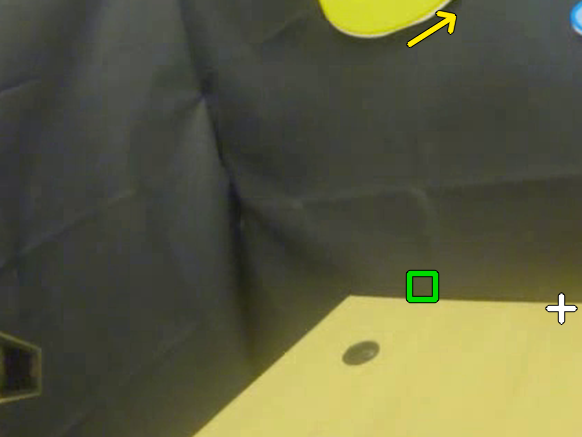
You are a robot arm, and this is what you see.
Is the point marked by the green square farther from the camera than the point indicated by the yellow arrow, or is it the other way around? the point marked by the green square
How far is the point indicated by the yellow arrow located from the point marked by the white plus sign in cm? roughly 46.2 centimetres
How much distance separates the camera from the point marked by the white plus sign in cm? roughly 46.3 centimetres
